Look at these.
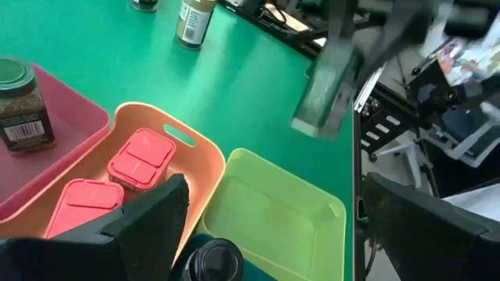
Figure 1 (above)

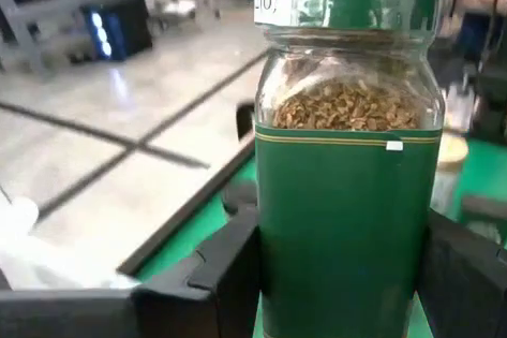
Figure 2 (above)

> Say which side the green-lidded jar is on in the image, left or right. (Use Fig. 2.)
Right
